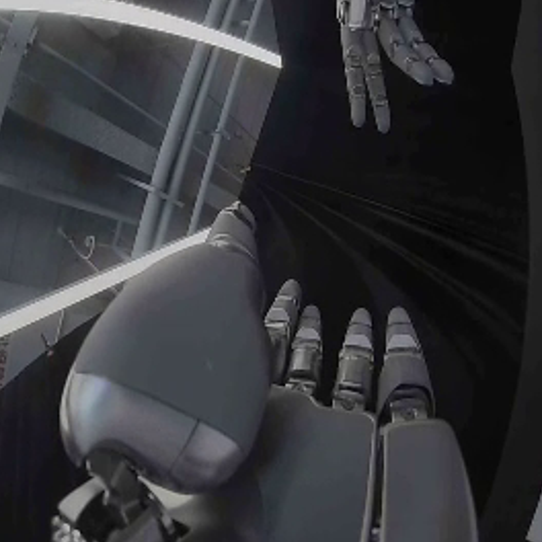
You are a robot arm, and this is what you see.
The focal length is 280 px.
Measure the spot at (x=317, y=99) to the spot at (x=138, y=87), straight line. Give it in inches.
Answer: 61.4 in
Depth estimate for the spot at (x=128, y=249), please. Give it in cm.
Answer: 224.6 cm
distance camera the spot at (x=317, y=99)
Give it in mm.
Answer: 1414 mm
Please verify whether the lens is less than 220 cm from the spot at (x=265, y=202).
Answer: yes
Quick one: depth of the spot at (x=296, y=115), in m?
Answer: 1.449 m
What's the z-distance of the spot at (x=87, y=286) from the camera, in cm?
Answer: 138.3 cm
